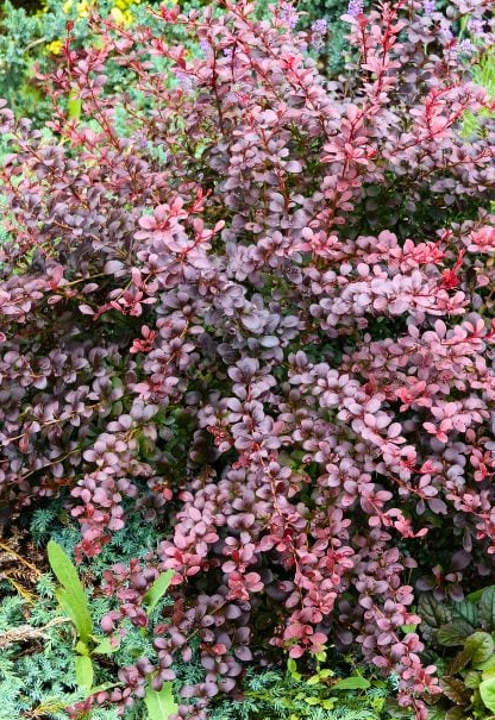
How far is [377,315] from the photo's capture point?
234 cm

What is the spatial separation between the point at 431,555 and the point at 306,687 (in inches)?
18.8

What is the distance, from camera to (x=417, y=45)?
7.99 ft

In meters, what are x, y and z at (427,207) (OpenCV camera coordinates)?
(0.48, -0.41, 2.46)

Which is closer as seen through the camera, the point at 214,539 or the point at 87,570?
the point at 214,539

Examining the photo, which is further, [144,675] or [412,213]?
[412,213]

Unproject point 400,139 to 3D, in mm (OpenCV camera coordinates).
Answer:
(370, -532, 2216)

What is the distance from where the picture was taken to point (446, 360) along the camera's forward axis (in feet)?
6.48

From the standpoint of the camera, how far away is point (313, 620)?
197cm

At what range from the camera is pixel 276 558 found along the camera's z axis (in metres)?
2.28

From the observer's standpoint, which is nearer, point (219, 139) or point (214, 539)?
point (214, 539)

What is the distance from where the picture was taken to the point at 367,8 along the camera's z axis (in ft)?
13.6

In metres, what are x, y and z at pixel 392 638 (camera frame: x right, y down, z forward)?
(0.32, 0.61, 2.05)

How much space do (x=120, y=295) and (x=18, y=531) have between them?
2.28 ft

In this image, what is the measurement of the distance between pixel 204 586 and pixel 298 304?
72cm

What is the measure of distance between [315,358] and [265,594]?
1.99ft

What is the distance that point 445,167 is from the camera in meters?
2.30

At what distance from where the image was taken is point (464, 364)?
205 cm

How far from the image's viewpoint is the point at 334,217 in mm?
2264

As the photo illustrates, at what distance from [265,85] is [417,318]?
2.26ft

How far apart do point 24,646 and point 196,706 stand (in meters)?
0.47
